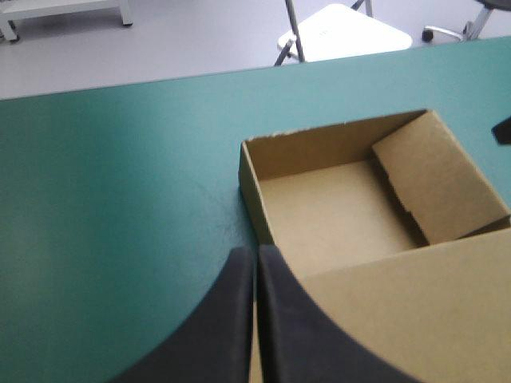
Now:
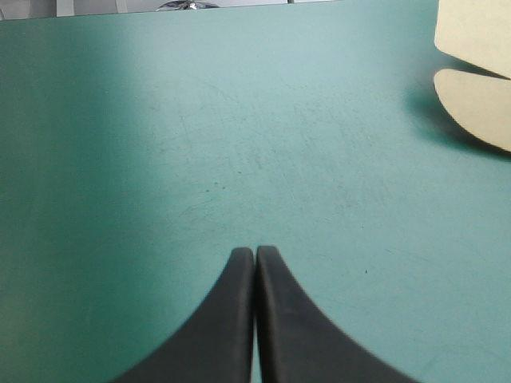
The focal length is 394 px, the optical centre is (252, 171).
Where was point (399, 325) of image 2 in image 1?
out of view
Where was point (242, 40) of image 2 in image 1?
[228, 125]
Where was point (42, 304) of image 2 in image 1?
out of view
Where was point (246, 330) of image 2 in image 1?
on the gripper
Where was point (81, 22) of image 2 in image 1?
[75, 104]
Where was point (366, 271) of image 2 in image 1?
out of view
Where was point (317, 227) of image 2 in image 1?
hidden
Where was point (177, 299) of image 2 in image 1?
out of view
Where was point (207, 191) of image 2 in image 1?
hidden
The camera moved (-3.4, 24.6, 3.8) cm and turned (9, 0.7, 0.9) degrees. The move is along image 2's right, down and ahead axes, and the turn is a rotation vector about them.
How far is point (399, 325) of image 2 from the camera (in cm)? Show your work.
Match in image 1: out of view, so can't triangulate
Depth ≈ 31.3 cm
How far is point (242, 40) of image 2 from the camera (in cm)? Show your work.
Match in image 1: (228, 125)
Lens distortion: small
Without the rotation = (228, 125) rotated by (-9, -0.7, -0.9) degrees = (223, 188)
Parallax in y = 188 - 40 = 148 px
Pixels from centre = 188 - 171 = 17 px
Depth = (focal length × move down - pixels from centre × move ahead) / parallax = (394 × 24.6 - 17 × 3.8) / 148 = (9692.4 - 64.6) / 148 = 9627.8 / 148 = 65.1 cm
